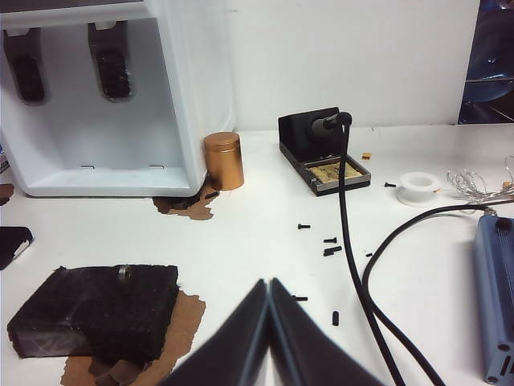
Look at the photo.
Query: How wide should I open the fingers to get around the copper can?
Result: 0.04 m
Query: Now determine: the soldering stand or the black sponge, which is farther from the camera?
Result: The soldering stand
Query: Work out how long the copper can is.
Result: 0.08 m
Query: Which is farther away in this picture, the USB flash drive or the copper can?
Result: The copper can
